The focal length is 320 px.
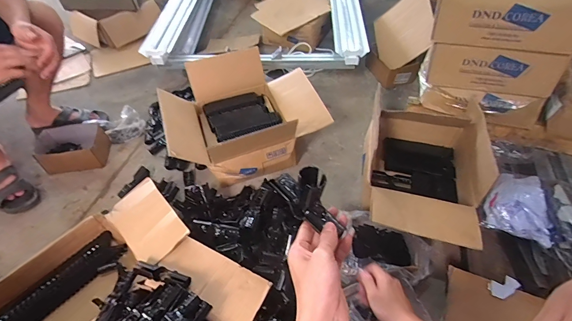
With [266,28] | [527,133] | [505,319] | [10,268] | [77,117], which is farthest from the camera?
[266,28]

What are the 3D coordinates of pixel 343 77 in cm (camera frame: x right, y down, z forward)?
(24.5, -35.2, 137.3)

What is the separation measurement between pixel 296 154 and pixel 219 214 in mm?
350

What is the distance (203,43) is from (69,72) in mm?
610

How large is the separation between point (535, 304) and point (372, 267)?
1.541 feet

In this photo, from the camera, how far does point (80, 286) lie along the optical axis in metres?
0.851

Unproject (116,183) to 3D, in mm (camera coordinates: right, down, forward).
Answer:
(-557, 75, 1063)

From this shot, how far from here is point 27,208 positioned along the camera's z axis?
1.009 m

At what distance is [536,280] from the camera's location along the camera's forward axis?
31.82 inches

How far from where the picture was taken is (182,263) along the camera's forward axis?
745 mm

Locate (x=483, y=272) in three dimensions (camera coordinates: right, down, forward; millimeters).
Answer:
(533, 304, 874)

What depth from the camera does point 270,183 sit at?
97.5 centimetres

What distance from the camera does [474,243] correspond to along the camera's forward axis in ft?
2.438

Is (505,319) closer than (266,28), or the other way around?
(505,319)

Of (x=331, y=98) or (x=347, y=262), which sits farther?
(x=331, y=98)

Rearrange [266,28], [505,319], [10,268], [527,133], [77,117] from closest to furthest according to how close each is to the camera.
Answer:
[505,319], [10,268], [527,133], [77,117], [266,28]

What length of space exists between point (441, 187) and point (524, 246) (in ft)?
0.844

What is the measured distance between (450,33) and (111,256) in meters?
1.079

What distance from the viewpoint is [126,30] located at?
5.129 ft

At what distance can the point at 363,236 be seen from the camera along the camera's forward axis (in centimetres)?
92.9

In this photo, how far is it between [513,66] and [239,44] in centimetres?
116.5

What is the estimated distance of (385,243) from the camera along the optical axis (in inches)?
36.05

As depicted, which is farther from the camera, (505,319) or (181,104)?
(181,104)
